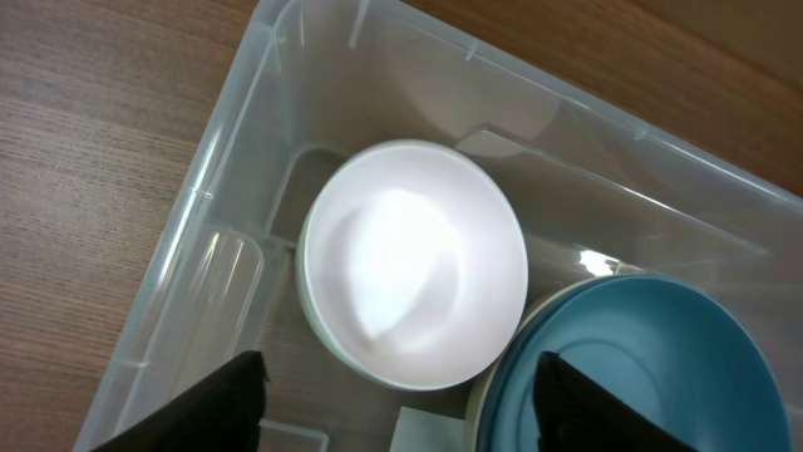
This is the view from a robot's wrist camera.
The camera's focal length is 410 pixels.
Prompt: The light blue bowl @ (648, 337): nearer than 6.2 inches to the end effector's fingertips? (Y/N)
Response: N.

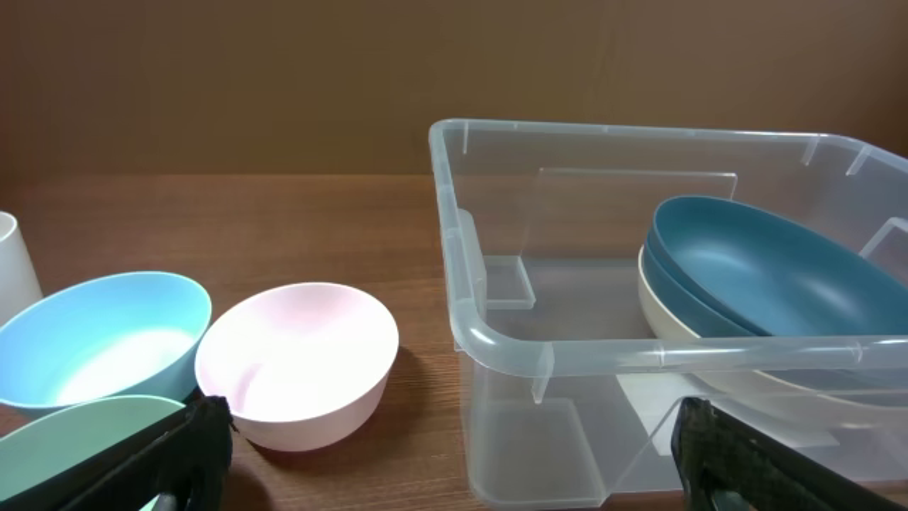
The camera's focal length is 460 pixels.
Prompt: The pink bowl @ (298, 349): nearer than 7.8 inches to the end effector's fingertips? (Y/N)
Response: N.

